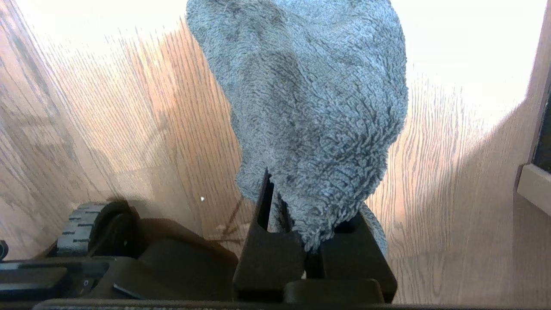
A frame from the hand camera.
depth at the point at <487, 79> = 0.441m
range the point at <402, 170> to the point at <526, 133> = 0.210m
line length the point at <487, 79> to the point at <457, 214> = 0.267m
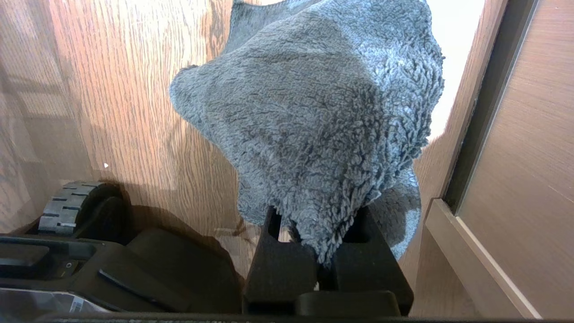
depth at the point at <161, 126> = 0.469m
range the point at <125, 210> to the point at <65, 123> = 0.176m
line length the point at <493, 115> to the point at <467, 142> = 0.059m
